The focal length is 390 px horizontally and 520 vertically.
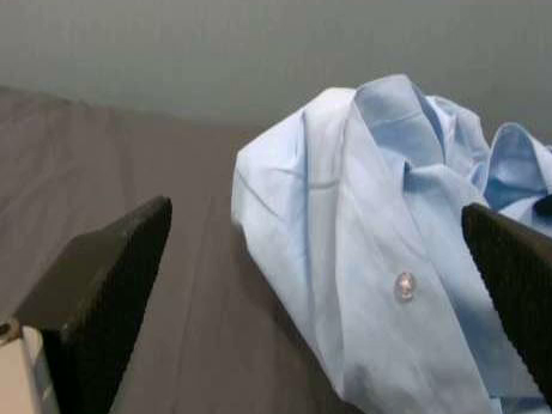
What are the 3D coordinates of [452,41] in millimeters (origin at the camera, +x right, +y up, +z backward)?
(279, 196, -610)

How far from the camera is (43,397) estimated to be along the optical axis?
0.229 feet

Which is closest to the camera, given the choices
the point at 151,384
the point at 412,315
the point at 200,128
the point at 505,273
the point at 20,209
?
the point at 505,273

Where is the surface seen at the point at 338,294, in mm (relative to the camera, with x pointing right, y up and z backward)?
(36, -38, -222)

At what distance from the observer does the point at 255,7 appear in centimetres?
57.8

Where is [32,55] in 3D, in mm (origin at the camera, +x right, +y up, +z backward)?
(-362, 169, -587)

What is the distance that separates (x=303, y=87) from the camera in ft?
2.046

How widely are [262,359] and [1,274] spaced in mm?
219

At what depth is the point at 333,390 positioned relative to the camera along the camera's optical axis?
284 mm

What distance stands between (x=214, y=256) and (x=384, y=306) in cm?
19.5

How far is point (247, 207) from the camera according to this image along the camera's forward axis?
12.37 inches

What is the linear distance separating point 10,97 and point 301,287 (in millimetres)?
509

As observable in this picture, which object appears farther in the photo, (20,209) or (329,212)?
(20,209)

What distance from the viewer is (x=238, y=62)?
1.986 ft

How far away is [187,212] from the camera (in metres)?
0.409

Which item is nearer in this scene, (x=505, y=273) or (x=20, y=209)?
(x=505, y=273)

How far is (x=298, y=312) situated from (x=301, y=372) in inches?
1.54

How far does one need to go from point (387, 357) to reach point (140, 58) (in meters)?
0.519

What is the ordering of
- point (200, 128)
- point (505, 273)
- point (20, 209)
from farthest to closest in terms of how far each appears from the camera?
point (200, 128), point (20, 209), point (505, 273)

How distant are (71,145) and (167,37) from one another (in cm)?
19.2

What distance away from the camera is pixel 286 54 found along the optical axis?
60.4 centimetres

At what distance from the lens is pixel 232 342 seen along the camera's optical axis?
0.303 m

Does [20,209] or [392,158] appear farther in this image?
[20,209]
